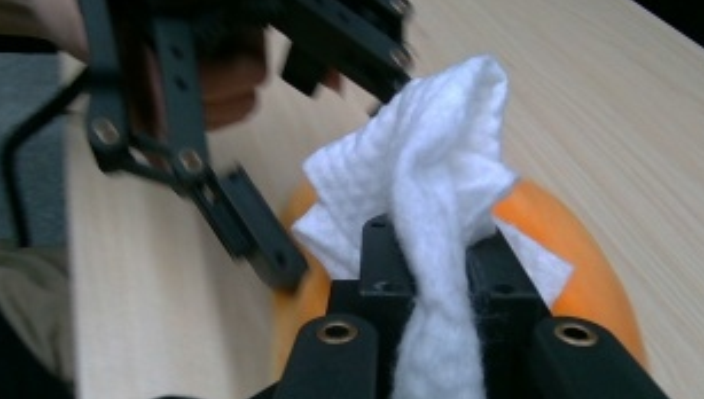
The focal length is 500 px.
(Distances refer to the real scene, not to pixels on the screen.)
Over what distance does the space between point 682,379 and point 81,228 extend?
12.18 inches

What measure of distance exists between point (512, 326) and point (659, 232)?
11.31 inches

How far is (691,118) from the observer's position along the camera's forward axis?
41.2 centimetres

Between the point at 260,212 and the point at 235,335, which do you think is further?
the point at 235,335

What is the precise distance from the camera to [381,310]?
0.253ft

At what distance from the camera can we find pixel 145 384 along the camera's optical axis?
0.205 m

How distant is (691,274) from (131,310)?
1.007 ft

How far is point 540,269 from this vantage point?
10.7 centimetres

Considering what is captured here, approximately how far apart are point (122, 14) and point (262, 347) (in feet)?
0.467

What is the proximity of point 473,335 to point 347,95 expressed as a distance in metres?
0.310

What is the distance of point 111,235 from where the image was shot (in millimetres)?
256

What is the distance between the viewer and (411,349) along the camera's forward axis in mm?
75

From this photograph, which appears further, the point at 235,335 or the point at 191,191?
the point at 235,335

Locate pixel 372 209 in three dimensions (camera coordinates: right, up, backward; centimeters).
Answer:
(0.5, -0.2, -10.7)

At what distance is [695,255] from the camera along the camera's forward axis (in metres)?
0.295

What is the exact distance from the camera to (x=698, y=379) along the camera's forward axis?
235 mm

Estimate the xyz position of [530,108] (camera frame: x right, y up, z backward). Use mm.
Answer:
(142, 72, -389)

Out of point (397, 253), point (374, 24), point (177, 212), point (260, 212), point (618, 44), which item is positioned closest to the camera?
point (397, 253)

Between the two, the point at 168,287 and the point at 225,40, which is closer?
the point at 225,40

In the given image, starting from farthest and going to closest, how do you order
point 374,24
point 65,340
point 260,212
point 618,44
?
point 618,44, point 65,340, point 374,24, point 260,212

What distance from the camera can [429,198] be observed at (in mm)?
86

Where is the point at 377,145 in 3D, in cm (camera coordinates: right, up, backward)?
(0.6, 1.2, -10.9)

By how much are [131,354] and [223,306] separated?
43 millimetres
